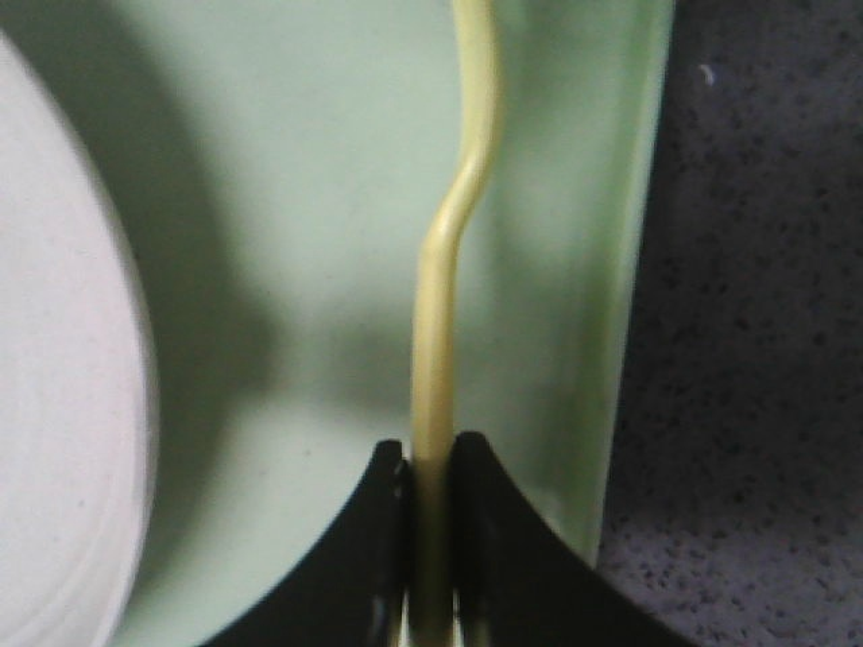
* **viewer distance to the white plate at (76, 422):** 14 centimetres
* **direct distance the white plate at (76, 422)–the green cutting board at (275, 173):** 7 centimetres
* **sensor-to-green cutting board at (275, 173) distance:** 13 centimetres
